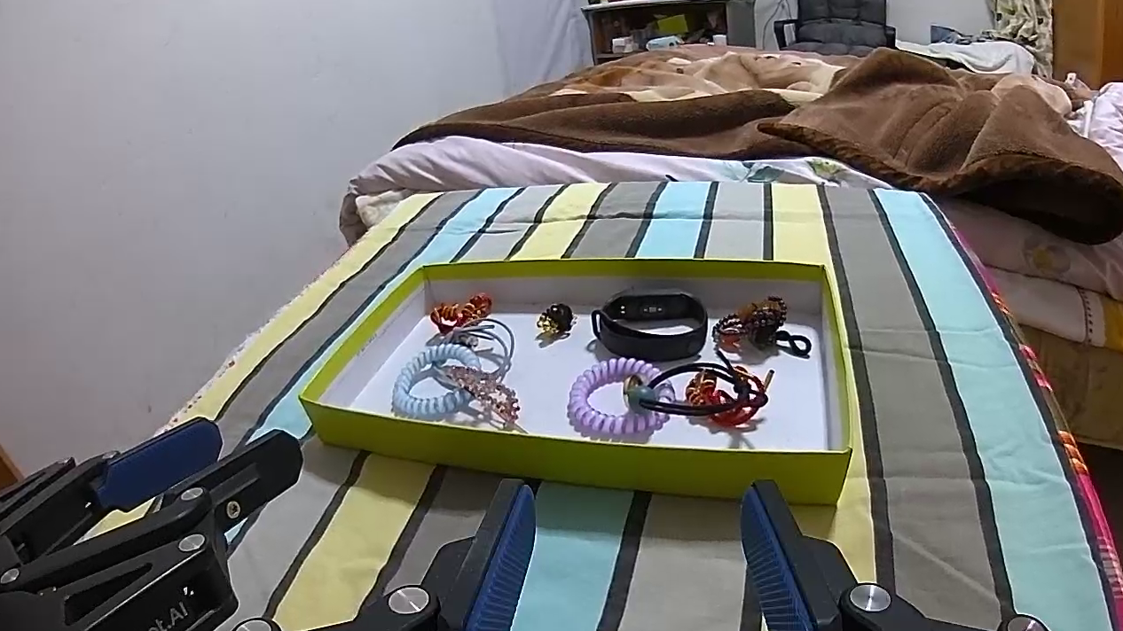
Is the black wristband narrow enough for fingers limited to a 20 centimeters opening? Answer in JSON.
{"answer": true}
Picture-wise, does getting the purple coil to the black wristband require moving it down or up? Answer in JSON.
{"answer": "up"}
